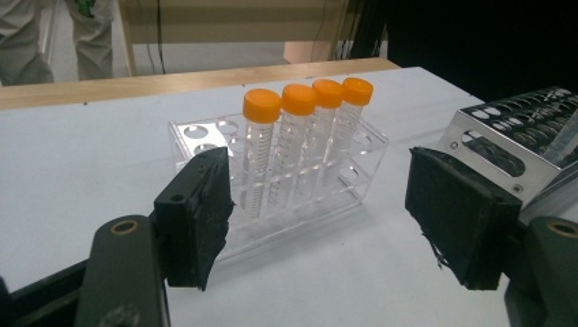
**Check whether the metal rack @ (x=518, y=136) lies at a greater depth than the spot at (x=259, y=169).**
Yes.

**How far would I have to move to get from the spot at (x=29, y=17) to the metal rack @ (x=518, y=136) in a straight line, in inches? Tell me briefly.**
The straight-line distance between the spot at (x=29, y=17) and the metal rack @ (x=518, y=136) is 52.9 in.

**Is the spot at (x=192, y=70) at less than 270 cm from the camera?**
Yes.

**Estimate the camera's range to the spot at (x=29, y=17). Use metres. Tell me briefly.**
Seen from the camera, the spot at (x=29, y=17) lies at a depth of 0.961 m.

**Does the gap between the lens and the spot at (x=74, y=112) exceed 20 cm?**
Yes.

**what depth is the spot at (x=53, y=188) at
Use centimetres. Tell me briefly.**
The range from the camera to the spot at (x=53, y=188) is 24.4 cm.

